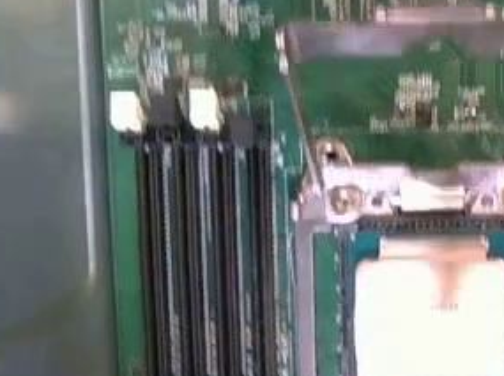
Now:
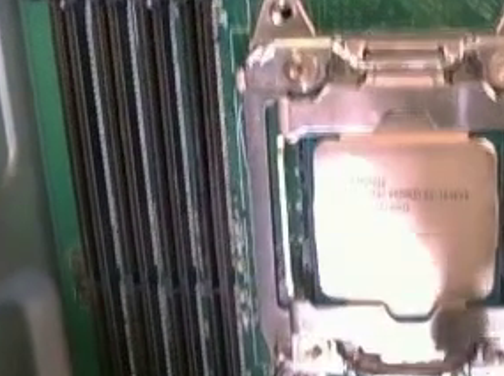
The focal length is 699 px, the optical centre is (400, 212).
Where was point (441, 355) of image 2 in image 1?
out of view
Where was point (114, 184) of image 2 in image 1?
[177, 300]
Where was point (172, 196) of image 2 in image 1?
[228, 310]
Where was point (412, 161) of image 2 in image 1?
[439, 276]
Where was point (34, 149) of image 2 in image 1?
[109, 269]
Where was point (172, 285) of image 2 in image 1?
out of view
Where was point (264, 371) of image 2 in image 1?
out of view
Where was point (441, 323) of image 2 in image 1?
out of view
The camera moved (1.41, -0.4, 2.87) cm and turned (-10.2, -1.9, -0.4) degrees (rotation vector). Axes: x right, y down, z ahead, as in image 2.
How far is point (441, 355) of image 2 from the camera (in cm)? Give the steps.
Same point in image 1: out of view, so can't triangulate
Depth by eye: about 17.3 cm
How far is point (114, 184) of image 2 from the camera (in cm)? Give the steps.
Same point in image 1: (177, 300)
Lens distortion: small
Corrected for the turn = (177, 300) rotated by (10.2, 1.9, 0.4) degrees = (203, 173)
Parallax in x = 203 - 114 = 89 px
Pixels from centre = 203 - 400 = -197 px
Depth = (focal length * move right - pixels from centre * move ahead) / parallax = (699 * 1.41 - (-197) * 2.87) / 89 = (985.59 - (-565.39)) / 89 = 1550.98 / 89 = 17.4 cm
